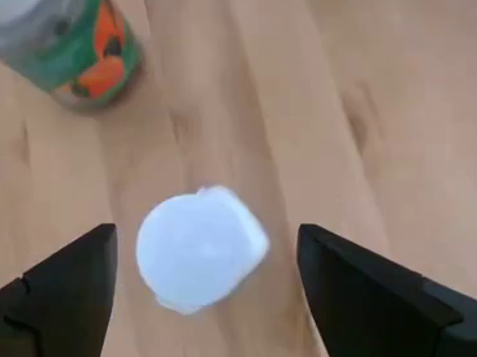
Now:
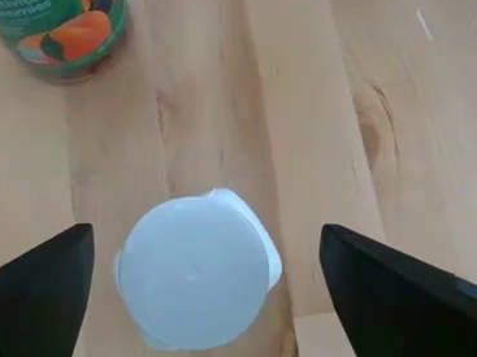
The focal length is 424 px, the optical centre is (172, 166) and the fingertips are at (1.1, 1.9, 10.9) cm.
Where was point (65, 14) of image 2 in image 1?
[85, 65]
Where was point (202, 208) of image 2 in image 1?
[194, 205]
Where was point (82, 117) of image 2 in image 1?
[111, 140]
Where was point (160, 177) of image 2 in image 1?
[180, 180]
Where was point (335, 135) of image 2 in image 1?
[327, 130]
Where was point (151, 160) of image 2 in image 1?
[171, 168]
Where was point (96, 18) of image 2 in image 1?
[111, 62]
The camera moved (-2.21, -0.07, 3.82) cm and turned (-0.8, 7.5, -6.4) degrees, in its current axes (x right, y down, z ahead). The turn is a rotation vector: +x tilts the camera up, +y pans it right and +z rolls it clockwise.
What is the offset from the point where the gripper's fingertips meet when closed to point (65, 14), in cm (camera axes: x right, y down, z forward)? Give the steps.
In image 1: (85, 65)
Lens distortion: small
Corrected for the turn = (85, 65) rotated by (0.8, -7.5, 6.4) degrees = (38, 42)
Shift in y = 42 - 14 = 28 px
Pixels from centre = 42 - 166 = -124 px
Depth = (focal length * move down - pixels from centre * move ahead) / shift = (424 * (-0.07) - (-124) * 3.82) / 28 = (-29.68 - (-473.68)) / 28 = 444 / 28 = 15.9 cm
Right of the camera = (x - centre x) * depth / focal length = (65 - 172) * 15.9 / 424 = -4.0 cm
Down from the camera = (y - centre y) * depth / focal length = (14 - 166) * 15.9 / 424 = -5.7 cm
From the fingertips = (right, down, depth) - fingertips = (-4.0, -5.7, 15.9) - (1.1, 1.9, 10.9) = (-5.1, -7.6, 5.0) cm
Between the fingers? no
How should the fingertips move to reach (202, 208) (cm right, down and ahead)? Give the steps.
In image 1: (194, 205)
Lens distortion: small
Corrected for the turn = (194, 205) rotated by (0.8, -7.5, 6.4) degrees = (134, 198)
Shift in x = 134 - 202 = -68 px
Pixels from centre = 134 - 172 = -38 px
Depth = (focal length * move right - pixels from centre * move ahead) / shift = (424 * (-2.21) - (-38) * 3.82) / (-68) = (-937.04 - (-145.16)) / (-68) = -791.88 / (-68) = 11.6 cm
Right of the camera = (x - centre x) * depth / focal length = (202 - 172) * 11.6 / 424 = 0.8 cm
Down from the camera = (y - centre y) * depth / focal length = (208 - 166) * 11.6 / 424 = 1.1 cm
From the fingertips = (right, down, depth) - fingertips = (0.8, 1.1, 11.6) - (1.1, 1.9, 10.9) = (-0.3, -0.8, 0.7) cm
Between the fingers? maybe
